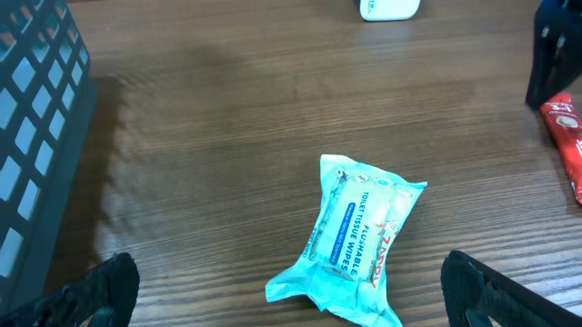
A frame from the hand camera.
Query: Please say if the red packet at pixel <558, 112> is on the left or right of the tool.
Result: Right
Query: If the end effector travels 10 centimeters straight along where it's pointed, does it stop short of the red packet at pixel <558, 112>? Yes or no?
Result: Yes
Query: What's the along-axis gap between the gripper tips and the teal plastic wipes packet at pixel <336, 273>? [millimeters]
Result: 55 millimeters
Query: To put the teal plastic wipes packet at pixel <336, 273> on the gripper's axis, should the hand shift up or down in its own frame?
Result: Down
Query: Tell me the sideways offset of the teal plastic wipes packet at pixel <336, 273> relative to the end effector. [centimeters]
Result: 2.7 centimeters to the right
